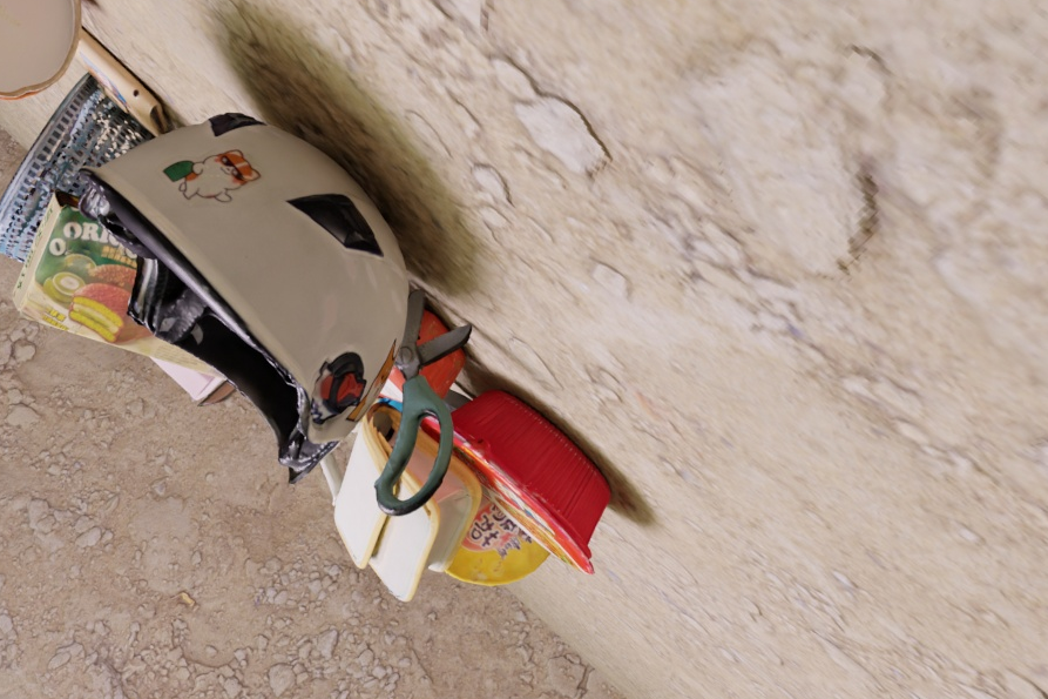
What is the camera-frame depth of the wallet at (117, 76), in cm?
101.5
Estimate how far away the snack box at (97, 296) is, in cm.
104.2
